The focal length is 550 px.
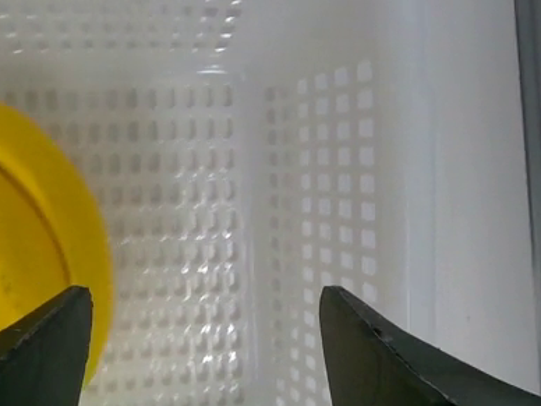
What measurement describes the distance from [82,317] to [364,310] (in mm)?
68

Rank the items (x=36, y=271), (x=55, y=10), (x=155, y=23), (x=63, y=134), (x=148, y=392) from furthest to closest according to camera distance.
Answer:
(x=148, y=392)
(x=63, y=134)
(x=155, y=23)
(x=55, y=10)
(x=36, y=271)

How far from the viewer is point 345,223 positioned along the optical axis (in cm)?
22.7

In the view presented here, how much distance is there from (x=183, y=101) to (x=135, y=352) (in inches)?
5.07

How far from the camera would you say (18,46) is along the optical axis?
0.234 meters

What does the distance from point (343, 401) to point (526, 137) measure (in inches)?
10.11

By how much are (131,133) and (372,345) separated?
0.192 meters

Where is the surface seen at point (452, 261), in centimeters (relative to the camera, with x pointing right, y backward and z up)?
(10.3, -32.0, -3.4)

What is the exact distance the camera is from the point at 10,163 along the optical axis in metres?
0.193

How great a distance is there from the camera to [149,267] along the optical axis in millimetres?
270

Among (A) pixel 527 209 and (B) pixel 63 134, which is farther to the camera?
(A) pixel 527 209

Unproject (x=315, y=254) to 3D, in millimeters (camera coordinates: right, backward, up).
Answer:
(20, -246, -23)

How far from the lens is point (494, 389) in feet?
0.276

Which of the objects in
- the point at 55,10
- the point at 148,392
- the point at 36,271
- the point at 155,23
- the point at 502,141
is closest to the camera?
the point at 36,271

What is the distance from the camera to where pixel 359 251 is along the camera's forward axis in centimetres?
22.0

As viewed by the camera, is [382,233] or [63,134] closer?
[382,233]

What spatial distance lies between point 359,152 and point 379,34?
0.044 metres

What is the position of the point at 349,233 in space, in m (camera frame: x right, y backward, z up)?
(0.032, -0.226, -0.013)

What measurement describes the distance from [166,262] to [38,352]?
17.5 centimetres

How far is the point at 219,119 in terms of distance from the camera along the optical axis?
0.901 feet

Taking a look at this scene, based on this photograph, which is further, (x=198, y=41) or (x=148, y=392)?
(x=148, y=392)

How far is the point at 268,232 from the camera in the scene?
0.278 meters

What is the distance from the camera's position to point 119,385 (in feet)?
0.886
